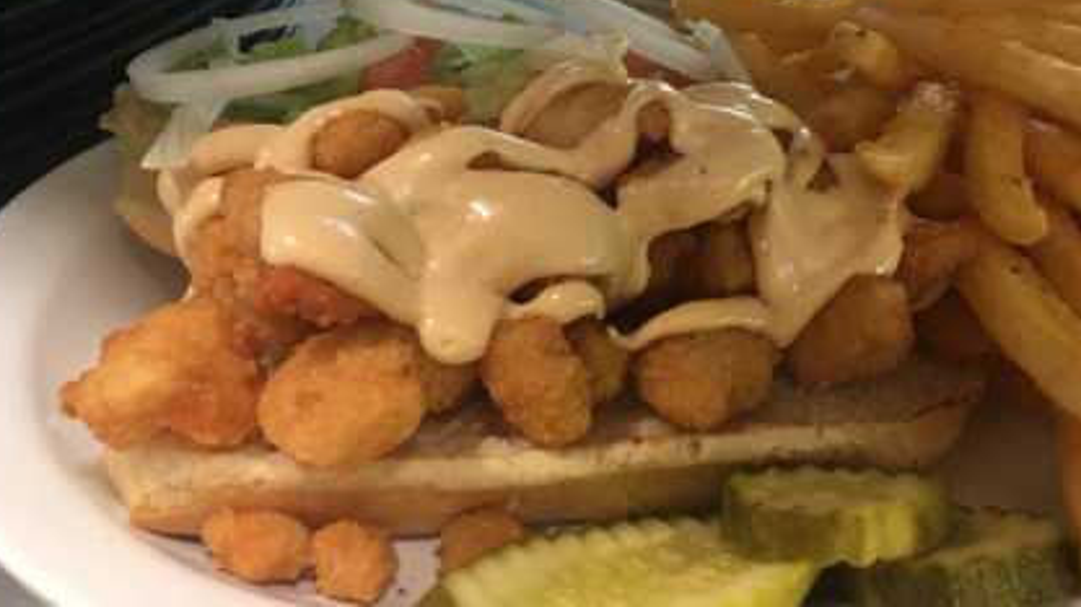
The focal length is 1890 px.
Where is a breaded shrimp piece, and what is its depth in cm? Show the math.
Position in the image: (169, 380)
Endpoints: (63, 400), (255, 364)
Size in pixels = √((255 - 63)² + (400 - 364)²) = 195 px
True size ≈ 3.3 cm
Distance from the camera = focal length · true size / size in pixels = 1890 · 3.3 / 195 = 32.0 cm
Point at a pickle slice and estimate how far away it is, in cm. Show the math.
Position in the image: (833, 514)
Endpoints: (724, 512), (950, 517)
Size in pixels = √((950 - 724)² + (517 - 512)²) = 226 px
True size ≈ 3.9 cm
Distance from the camera = focal length · true size / size in pixels = 1890 · 3.9 / 226 = 32.6 cm
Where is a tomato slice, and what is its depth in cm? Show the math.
Position in the image: (403, 68)
Endpoints: (361, 86), (439, 47)
Size in pixels = √((439 - 361)² + (86 - 47)²) = 87 px
True size ≈ 1.8 cm
Distance from the camera = focal length · true size / size in pixels = 1890 · 1.8 / 87 = 39.1 cm
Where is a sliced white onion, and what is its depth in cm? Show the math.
Position in the image: (250, 73)
Endpoints: (130, 76), (410, 40)
Size in pixels = √((410 - 130)² + (76 - 40)²) = 282 px
True size ≈ 5.5 cm
Distance from the camera = focal length · true size / size in pixels = 1890 · 5.5 / 282 = 36.9 cm
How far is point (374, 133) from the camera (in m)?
0.341
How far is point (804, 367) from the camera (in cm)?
35.3
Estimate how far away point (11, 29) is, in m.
0.343
